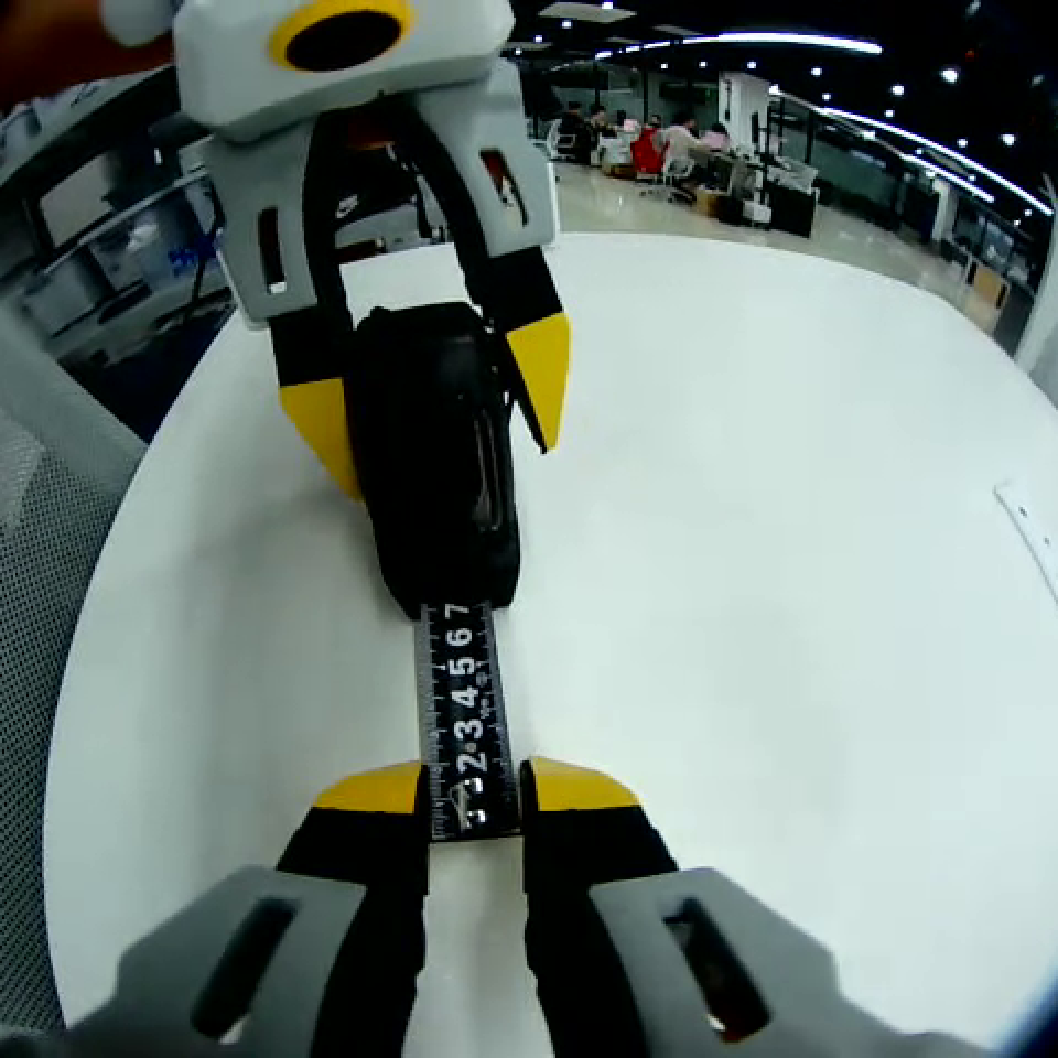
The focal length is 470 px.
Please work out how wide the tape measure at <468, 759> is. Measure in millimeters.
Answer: roughly 24 millimeters
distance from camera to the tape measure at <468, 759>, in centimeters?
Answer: roughly 12.1 centimeters
